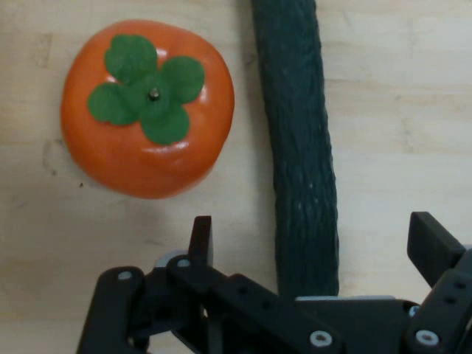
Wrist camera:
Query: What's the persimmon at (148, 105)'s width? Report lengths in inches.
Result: That'd be about 3.1 inches.
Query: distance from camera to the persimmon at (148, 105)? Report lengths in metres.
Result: Roughly 0.203 metres.
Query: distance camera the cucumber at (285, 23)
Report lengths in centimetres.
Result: Estimated at 24.7 centimetres.
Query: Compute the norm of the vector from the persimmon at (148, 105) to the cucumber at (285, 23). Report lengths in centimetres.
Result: 9.5 centimetres or so.
